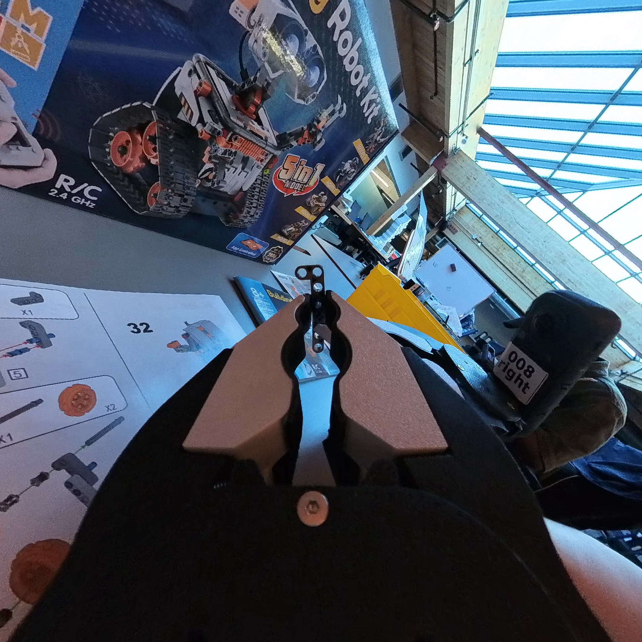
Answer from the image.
If I'm looking through this camera, how far away is the point at [475, 447]?
about 6.4 centimetres
If I'm looking through this camera, how far away is the point at [468, 109]?
about 492.9 centimetres
If I'm looking through this camera, how far away is the point at [237, 206]?
about 25.5 centimetres
If I'm looking through this camera, how far away is the point at [618, 128]?
about 417.4 centimetres
If I'm looking through this camera, how far away is the point at [48, 286]?
about 12.8 centimetres
If I'm looking through this camera, how far away is the point at [633, 204]?
about 478.6 centimetres
What's the z-distance of the point at [200, 384] from the camera?
about 8.2 centimetres
how far the point at [633, 204] from the point at [618, 128]
about 144.4 centimetres
